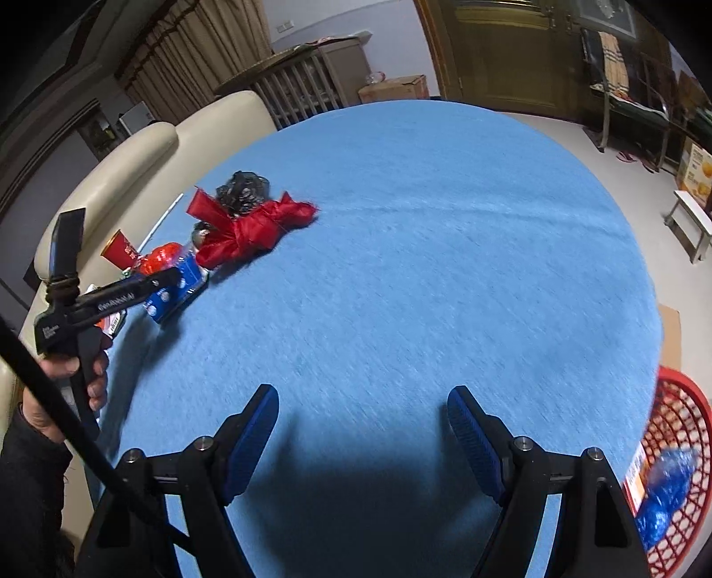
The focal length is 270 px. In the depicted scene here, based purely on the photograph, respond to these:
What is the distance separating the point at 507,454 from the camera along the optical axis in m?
0.067

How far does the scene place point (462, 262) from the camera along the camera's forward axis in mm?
176

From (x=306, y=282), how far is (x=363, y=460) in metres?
0.137

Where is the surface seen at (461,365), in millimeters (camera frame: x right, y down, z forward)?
(55, 28, 141)

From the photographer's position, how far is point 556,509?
81mm

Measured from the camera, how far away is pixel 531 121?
1.411 m

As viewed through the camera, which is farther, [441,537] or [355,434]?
[355,434]

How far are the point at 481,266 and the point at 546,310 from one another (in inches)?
2.10

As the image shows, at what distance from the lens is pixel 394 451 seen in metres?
0.128

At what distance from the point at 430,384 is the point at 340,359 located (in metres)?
0.057

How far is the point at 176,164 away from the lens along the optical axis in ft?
1.745

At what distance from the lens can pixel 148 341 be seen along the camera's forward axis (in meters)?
0.253

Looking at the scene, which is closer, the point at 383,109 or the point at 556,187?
the point at 556,187

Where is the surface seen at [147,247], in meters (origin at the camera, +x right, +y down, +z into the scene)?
(-0.465, -0.145, 0.453)

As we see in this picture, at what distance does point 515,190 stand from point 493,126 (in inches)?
7.03

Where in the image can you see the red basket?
(676,467)

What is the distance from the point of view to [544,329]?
0.437ft

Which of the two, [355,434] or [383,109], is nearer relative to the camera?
[355,434]
